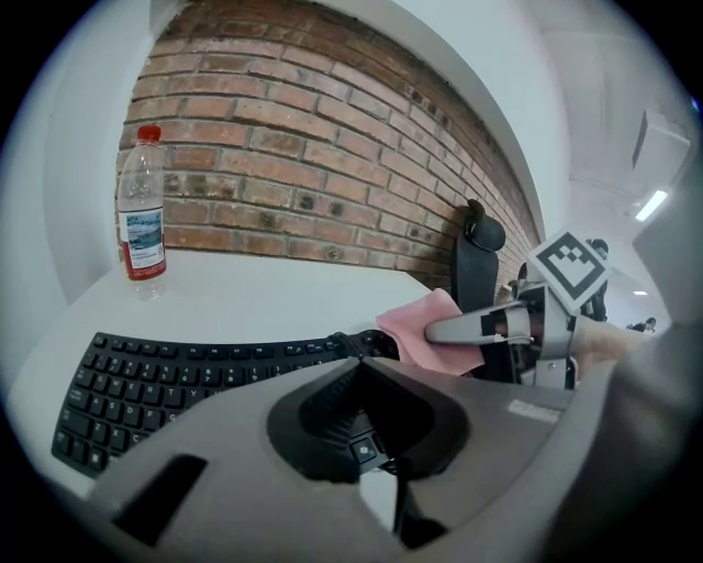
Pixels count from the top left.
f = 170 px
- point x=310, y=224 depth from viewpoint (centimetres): 39.8
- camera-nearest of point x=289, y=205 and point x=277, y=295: point x=277, y=295
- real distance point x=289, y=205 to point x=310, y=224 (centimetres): 7.0
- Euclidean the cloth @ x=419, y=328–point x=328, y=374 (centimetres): 13.8
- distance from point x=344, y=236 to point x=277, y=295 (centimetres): 25.8
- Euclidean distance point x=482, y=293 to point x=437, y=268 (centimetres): 21.7
